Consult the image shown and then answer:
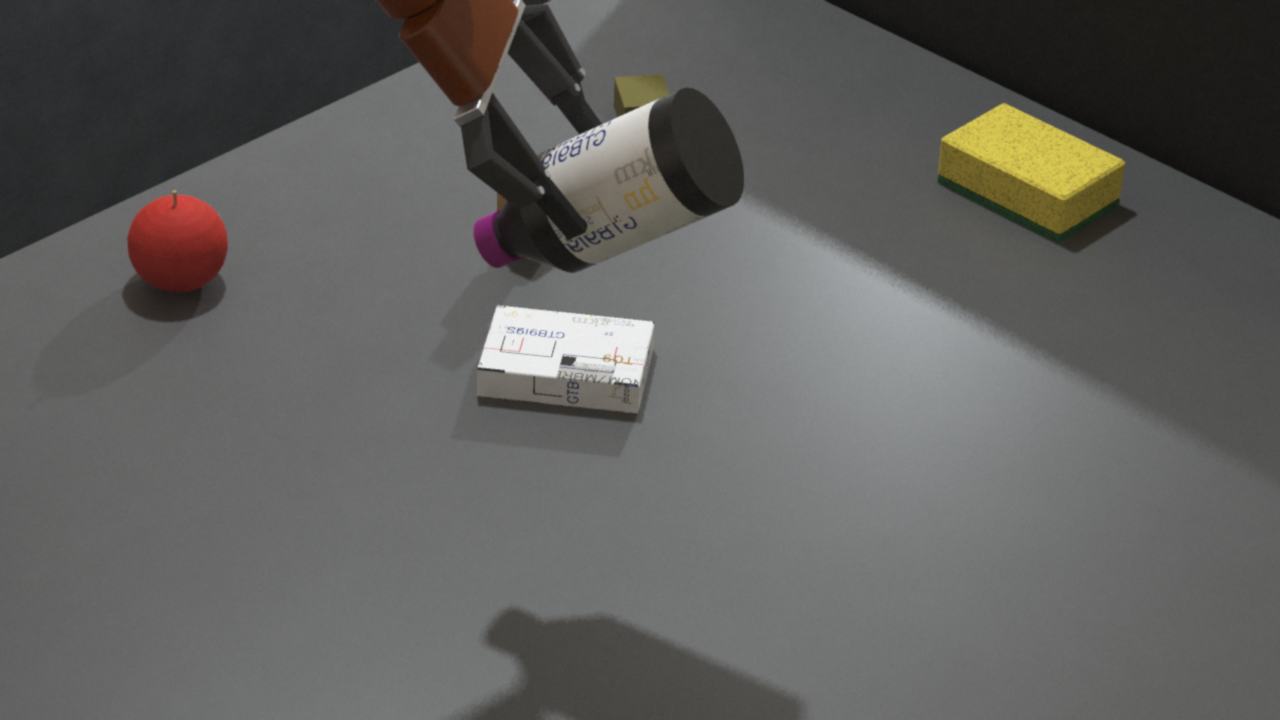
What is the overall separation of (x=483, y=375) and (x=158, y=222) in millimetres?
240

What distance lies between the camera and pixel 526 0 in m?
3.966

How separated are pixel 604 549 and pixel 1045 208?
45.7 cm

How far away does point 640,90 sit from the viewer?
7.578 ft

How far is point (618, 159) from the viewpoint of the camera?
1761mm

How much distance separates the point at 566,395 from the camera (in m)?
2.035

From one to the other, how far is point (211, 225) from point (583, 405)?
0.901 ft

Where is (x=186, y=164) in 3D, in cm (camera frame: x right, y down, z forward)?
(-49.1, -21.1, 354.0)

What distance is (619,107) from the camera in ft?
7.585

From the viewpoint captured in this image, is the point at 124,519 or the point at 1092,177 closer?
the point at 124,519

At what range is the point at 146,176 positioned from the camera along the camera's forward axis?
350.2cm

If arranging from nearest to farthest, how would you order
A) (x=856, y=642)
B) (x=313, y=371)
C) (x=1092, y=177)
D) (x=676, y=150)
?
(x=676, y=150) < (x=856, y=642) < (x=313, y=371) < (x=1092, y=177)

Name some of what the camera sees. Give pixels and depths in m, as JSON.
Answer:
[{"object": "sponge", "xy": [1031, 172], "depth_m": 2.213}]

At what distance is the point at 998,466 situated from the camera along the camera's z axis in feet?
6.575

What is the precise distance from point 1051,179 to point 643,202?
0.525 meters

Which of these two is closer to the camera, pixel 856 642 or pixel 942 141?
pixel 856 642

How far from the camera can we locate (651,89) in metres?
2.311

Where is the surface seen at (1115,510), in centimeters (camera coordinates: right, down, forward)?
(28.7, 9.1, 197.2)
